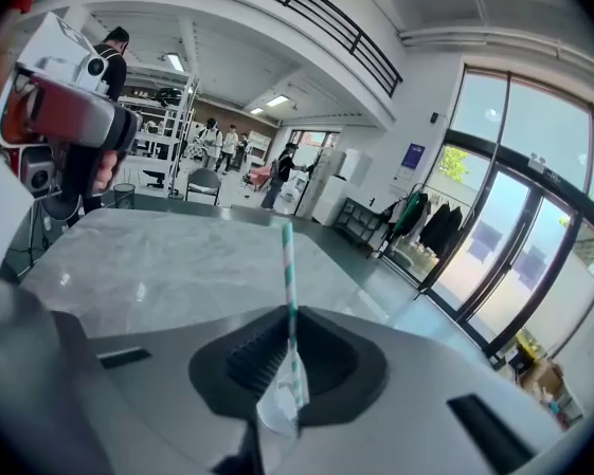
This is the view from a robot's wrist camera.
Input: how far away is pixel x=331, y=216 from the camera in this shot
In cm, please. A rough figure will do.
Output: 325 cm.
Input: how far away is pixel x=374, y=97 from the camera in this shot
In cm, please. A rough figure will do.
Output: 199 cm.
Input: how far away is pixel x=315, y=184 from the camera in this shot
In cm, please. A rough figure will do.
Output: 347 cm.
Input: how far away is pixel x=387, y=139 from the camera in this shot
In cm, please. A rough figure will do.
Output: 249 cm.
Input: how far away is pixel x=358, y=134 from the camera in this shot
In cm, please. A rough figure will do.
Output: 301 cm.
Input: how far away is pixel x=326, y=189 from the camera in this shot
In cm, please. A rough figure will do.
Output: 327 cm.
